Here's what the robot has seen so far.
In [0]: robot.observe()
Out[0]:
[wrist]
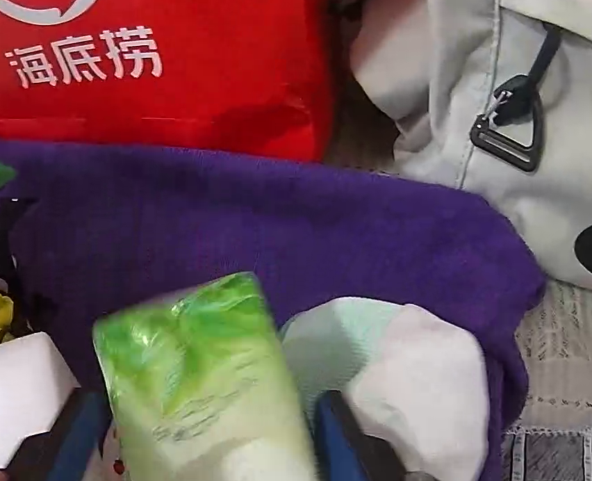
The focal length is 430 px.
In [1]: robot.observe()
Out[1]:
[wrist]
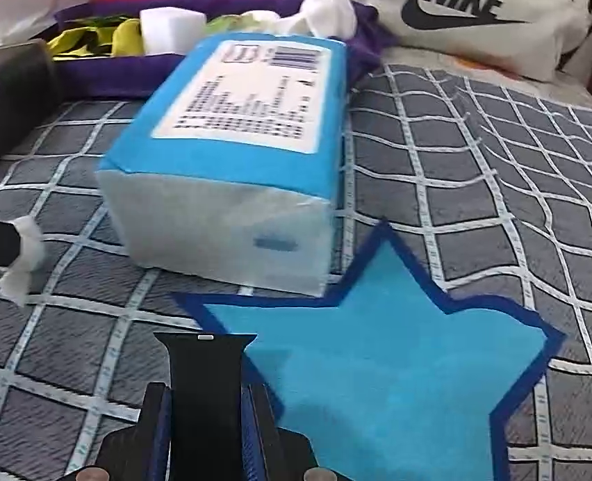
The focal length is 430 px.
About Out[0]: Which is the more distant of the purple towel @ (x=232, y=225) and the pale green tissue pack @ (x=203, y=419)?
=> the purple towel
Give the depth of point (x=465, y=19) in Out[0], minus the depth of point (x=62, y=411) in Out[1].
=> 24 mm
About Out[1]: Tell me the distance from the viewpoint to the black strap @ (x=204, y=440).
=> 108 mm
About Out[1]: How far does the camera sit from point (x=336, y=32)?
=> 306 mm
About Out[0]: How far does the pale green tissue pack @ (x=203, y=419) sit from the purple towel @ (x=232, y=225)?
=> 125 mm
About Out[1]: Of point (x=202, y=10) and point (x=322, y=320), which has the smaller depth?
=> point (x=322, y=320)
